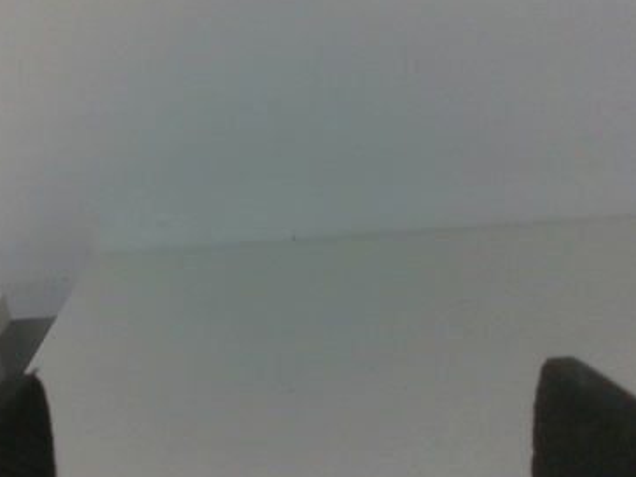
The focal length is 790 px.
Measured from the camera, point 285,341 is 52 centimetres away.
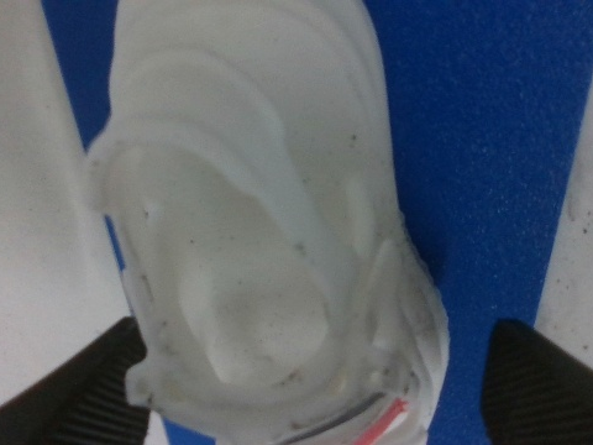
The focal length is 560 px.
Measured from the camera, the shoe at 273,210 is 11 centimetres away.
